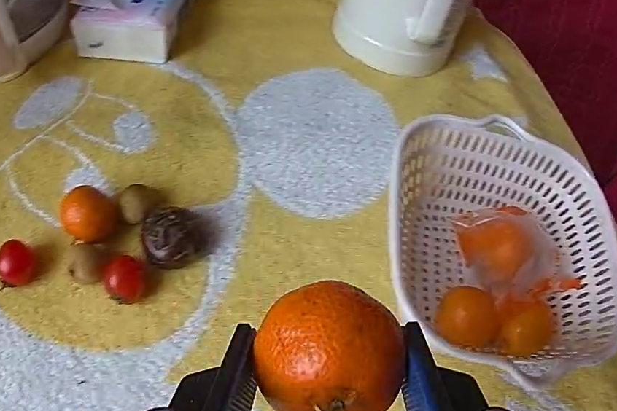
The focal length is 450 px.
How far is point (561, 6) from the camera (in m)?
0.827
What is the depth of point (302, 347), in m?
0.098
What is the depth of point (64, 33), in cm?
36.9
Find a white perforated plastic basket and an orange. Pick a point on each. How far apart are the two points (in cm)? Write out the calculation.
White perforated plastic basket: at (451, 165), depth ≈ 31.4 cm
Orange: at (330, 350), depth ≈ 9.6 cm
Offset across the image ≈ 11.2 cm
Depth offset = 31.4 - 9.6 = 21.8 cm
Total distance = √(offset across the image² + depth offset²) = √(11.2² + 21.8²) = 24.5 cm
